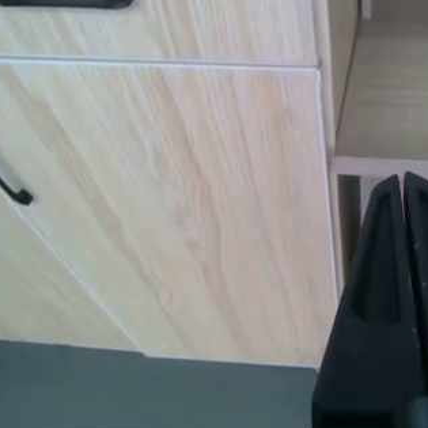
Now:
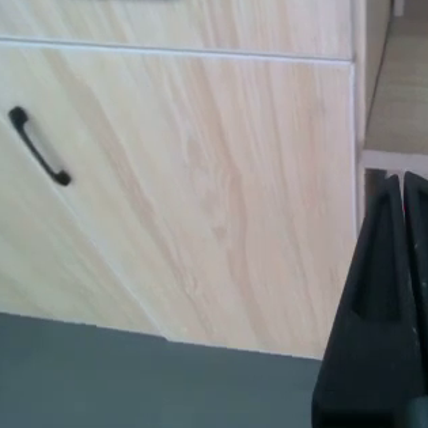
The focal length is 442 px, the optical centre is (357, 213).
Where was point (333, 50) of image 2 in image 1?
[297, 57]
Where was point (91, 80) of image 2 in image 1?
[47, 95]
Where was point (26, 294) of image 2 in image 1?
out of view
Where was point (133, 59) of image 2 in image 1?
[90, 72]
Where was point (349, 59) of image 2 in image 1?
[315, 65]
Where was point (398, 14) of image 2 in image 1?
[366, 16]
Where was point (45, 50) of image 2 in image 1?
out of view
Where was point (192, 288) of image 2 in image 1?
[168, 303]
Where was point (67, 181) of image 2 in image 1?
[28, 200]
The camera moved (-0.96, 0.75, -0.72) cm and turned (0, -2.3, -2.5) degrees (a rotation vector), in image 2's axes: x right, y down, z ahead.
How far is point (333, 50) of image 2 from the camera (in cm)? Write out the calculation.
In image 1: (297, 57)
Lens distortion: small
With the camera's turn undone = (297, 57) rotated by (0, 2.3, 2.5) degrees = (322, 56)
Disparity in x = 322 - 333 = -11 px
Pixels from centre = 322 - 357 = -35 px
Depth = (focal length · move right - pixels from centre · move ahead) / disparity = (442 · (-0.96) - (-35) · (-0.72)) / (-11) = (-424.32 - 25.2) / (-11) = -449.52 / (-11) = 40.9 cm
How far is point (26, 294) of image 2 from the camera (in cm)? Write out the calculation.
In image 1: out of view, so can't triangulate
Depth ≈ 87.3 cm
